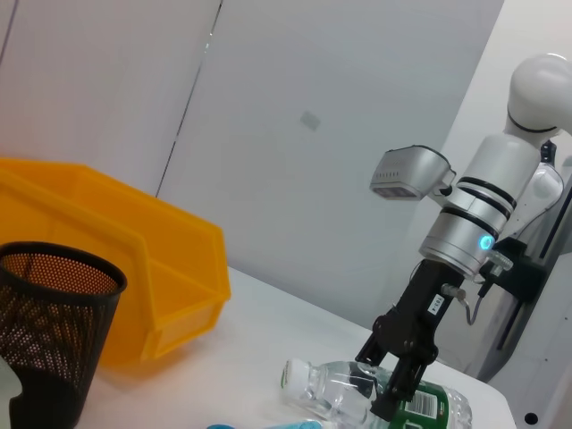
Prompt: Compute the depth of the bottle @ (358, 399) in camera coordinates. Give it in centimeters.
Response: 49

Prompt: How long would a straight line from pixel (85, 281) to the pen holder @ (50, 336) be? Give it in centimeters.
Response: 7

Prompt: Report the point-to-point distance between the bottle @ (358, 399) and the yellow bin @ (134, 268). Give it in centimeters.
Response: 23

